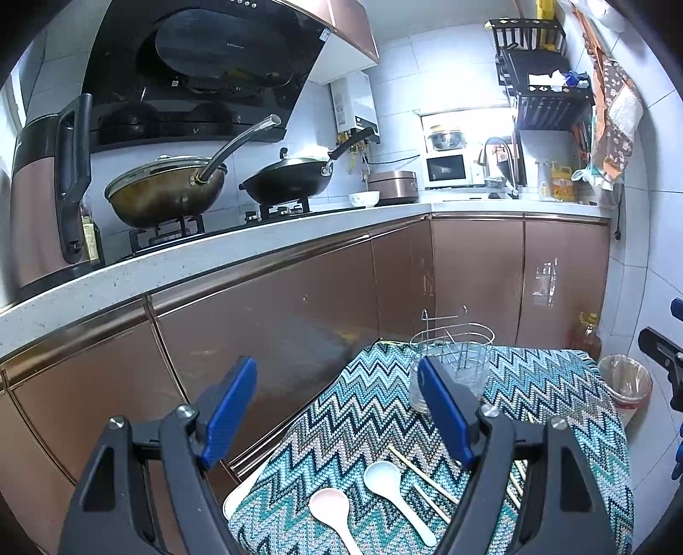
**Question:** Less than 120 mm between the lens and the pink spoon located at (331, 510)?
**Answer:** No.

**Question:** Which is the far one, pixel (559, 330) or pixel (446, 486)?
**Answer:** pixel (559, 330)

**Question:** How far back from the lens is pixel (180, 176)? (in mm) Leave out the unit.
**Answer:** 432

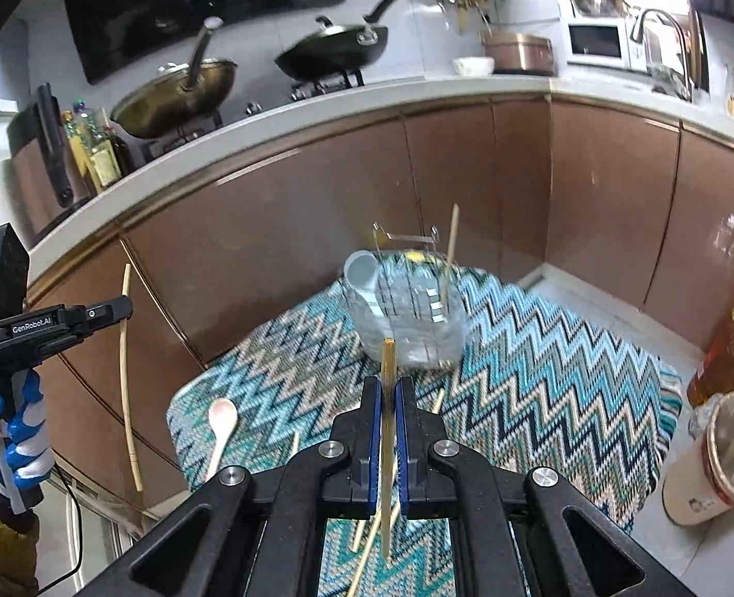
**Question:** Less than 200 mm between the lens and the pink spoon located at (223, 418)?
**Answer:** No.

**Question:** Which is the far one, pixel (261, 419) or pixel (202, 222)?
**Answer:** pixel (202, 222)

**Question:** How far back from the lens is the mat located at (535, 392)? (in mm) Leave out the unit.
**Answer:** 338

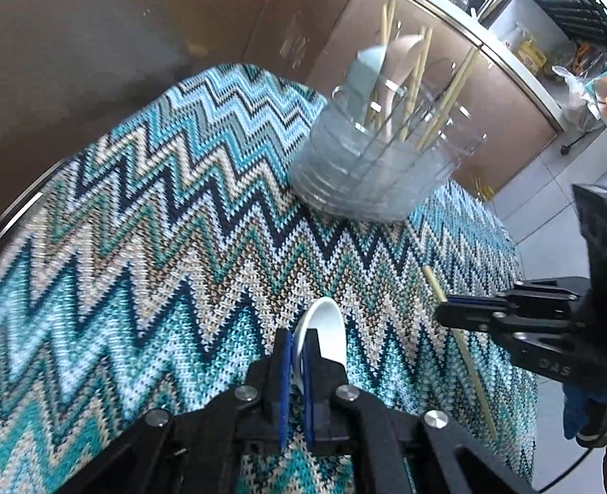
**Question:** Less than 70 mm between the lens and the zigzag cloth located at (137, 250)?
**Answer:** No.

**Question:** Which is the far one, pixel (136, 131) or pixel (521, 385)?
**Answer:** pixel (521, 385)

**Question:** How far back from the lens is pixel (445, 254)? (in mm) Leave out the unit.
**Answer:** 317

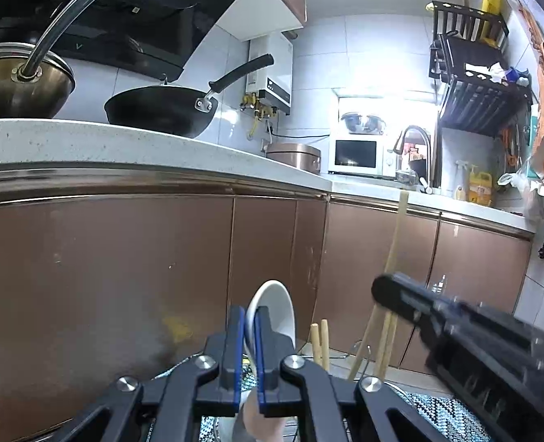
**Question:** Less than 1000 mm between the lens and pixel (286, 246)?
**Answer:** Yes.

**Question:** Which is the far one, pixel (232, 63) or pixel (37, 265)?
**Answer:** pixel (232, 63)

**Question:** How far back from the lens is pixel (374, 113)? (in mm) Leave out the unit.
**Answer:** 1391

